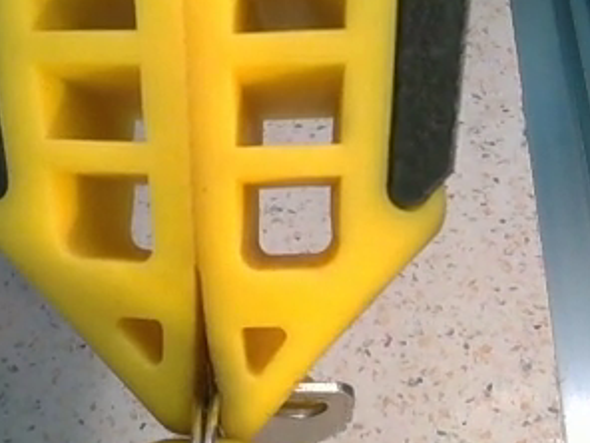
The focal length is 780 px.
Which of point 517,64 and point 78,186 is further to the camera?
point 517,64

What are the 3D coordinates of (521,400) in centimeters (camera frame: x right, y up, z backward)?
(7.4, -5.9, -27.2)

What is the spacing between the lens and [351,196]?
0.260 feet

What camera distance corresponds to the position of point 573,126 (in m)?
0.350

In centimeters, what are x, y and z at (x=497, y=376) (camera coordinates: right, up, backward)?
(6.8, -5.2, -27.8)

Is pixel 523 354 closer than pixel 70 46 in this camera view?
No

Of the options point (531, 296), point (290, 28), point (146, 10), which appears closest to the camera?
point (146, 10)

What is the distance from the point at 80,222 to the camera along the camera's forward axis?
0.085 metres

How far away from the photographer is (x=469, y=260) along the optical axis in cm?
30.5

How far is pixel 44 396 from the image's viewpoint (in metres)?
0.276

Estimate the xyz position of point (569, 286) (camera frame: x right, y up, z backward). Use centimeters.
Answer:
(10.1, -2.4, -30.5)

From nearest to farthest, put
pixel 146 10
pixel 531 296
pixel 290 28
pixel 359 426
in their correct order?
pixel 146 10, pixel 290 28, pixel 359 426, pixel 531 296

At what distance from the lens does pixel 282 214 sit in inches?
12.61

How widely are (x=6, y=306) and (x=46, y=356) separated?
1.19 inches

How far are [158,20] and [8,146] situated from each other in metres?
0.021

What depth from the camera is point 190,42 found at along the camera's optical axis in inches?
2.90

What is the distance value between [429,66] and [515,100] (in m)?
0.291

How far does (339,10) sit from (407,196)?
0.020 metres

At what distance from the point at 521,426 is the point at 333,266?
20.7cm

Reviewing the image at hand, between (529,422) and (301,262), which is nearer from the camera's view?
(301,262)

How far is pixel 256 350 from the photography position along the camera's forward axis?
0.284ft

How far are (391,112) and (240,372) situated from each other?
0.105ft

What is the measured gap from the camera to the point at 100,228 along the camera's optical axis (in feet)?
0.290
